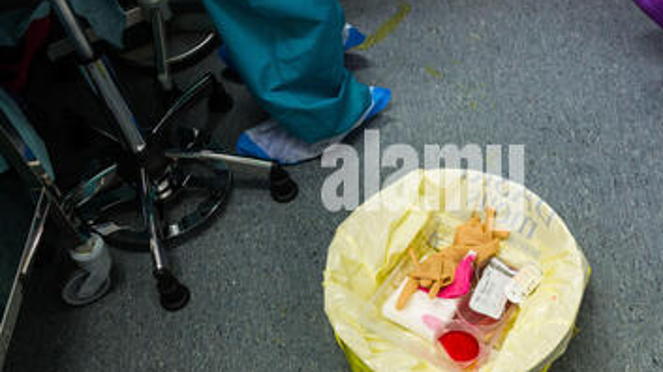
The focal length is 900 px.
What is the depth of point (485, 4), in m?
1.926
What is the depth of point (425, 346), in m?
1.383
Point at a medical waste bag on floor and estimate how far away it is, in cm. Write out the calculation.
Location: (462, 310)
Edges: (325, 299), (586, 282)
Apparent size = √((586 − 325)² + (299 − 282)²) = 262 px
Real size ≈ 41.0 cm
Distance from the camera = focal length × real size / apparent size = 900 × 41.0 / 262 = 140.8 cm
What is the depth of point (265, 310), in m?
1.472
